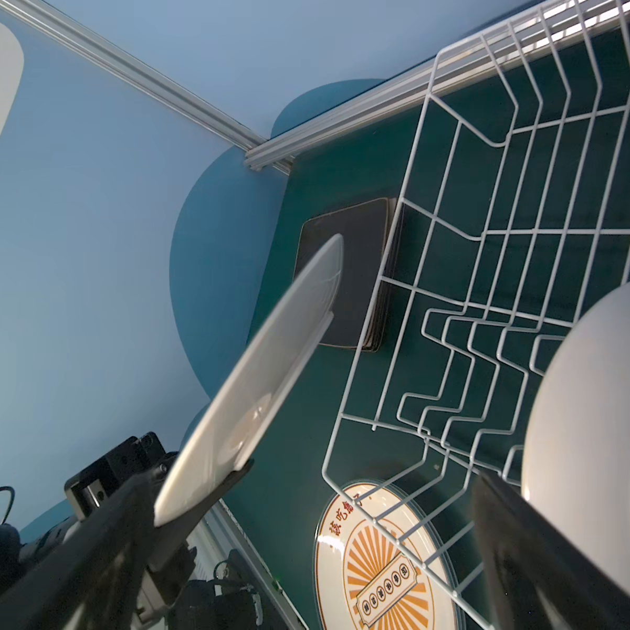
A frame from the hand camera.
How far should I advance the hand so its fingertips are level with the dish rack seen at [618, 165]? approx. 25.9 cm
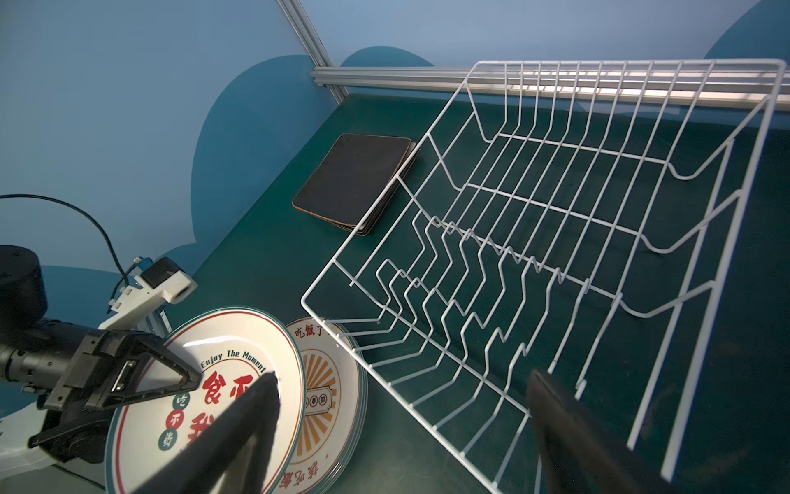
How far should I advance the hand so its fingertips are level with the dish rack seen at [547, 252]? approx. 23.3 cm
